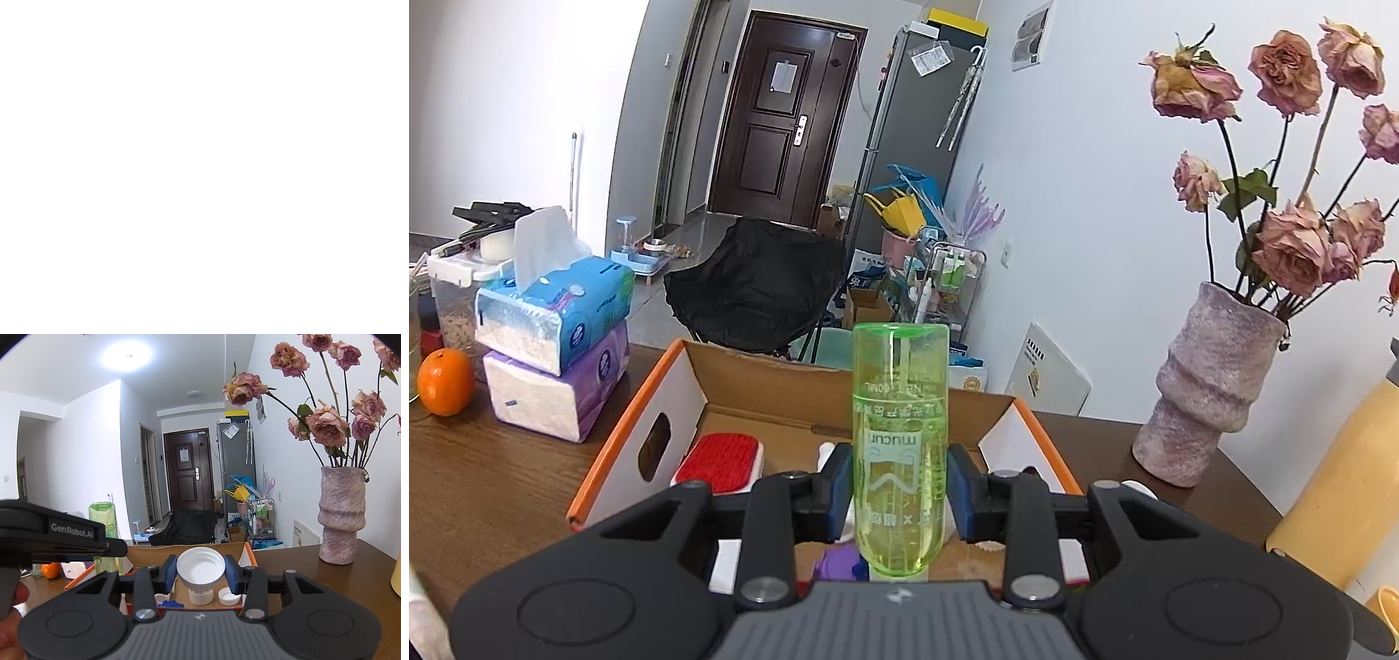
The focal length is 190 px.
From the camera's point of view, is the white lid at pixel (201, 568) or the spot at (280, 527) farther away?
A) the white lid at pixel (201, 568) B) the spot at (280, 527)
B
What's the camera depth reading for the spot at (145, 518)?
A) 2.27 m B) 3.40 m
B
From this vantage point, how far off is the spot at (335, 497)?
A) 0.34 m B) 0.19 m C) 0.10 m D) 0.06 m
A
